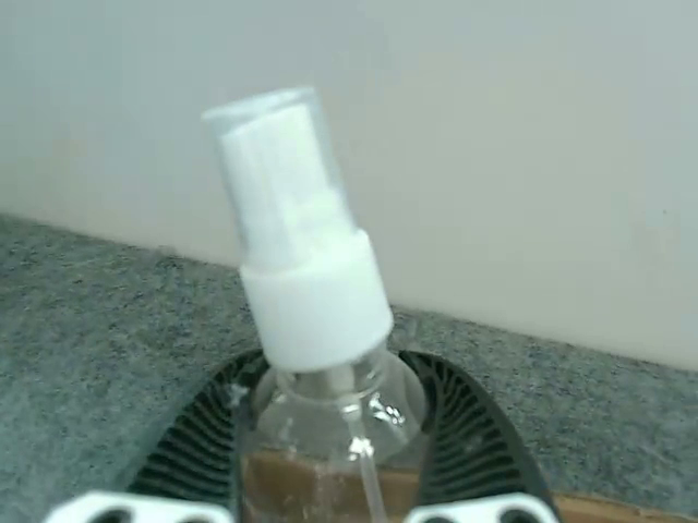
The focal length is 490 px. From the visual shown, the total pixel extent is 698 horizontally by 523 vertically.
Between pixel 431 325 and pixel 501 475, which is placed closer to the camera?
pixel 501 475

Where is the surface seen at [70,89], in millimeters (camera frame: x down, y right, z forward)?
(-94, -158, 268)

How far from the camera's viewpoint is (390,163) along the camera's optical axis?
0.779ft

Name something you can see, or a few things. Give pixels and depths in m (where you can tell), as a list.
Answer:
- clear bottle (317,414)
- pale wall (524,131): 0.212 m

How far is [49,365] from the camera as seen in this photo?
0.726ft

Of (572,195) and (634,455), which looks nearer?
(634,455)

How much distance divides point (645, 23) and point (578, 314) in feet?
0.441

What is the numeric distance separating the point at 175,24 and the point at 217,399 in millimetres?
202

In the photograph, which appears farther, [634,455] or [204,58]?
[204,58]

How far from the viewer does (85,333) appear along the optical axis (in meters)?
0.239

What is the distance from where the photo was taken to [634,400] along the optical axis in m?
0.221

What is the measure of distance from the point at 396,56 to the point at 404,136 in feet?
0.115

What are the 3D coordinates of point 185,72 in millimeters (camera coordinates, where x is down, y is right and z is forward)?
(-94, -86, 243)

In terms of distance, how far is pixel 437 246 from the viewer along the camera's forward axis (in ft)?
0.831

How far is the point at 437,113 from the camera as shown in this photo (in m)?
0.219

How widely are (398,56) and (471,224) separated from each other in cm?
8.6

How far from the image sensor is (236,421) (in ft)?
0.316

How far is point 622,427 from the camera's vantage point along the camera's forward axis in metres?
0.209
